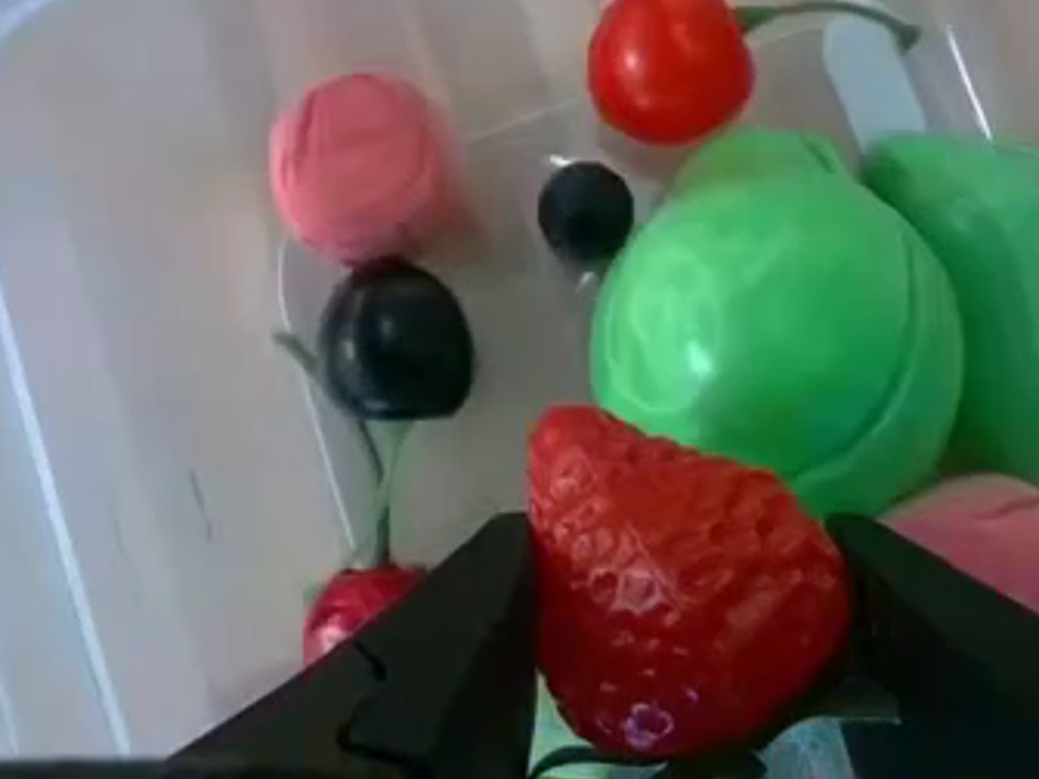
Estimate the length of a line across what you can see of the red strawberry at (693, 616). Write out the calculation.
Real size ≈ 2.8 cm
Edge pixels: (681, 446), (703, 749)
Size in the image = √((703 - 681)² + (749 - 446)²) = 304 px
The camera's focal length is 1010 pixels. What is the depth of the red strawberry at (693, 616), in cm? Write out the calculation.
Depth = focal length × real size / size in the image = 1010 × 2.8 / 304 = 9.3 cm
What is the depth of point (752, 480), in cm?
9.5
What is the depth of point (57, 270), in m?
0.169
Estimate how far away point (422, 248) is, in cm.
15.9
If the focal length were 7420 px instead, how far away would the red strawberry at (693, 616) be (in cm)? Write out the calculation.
Depth = focal length × real size / size in the image = 7420 × 2.8 / 304 = 68.3 cm
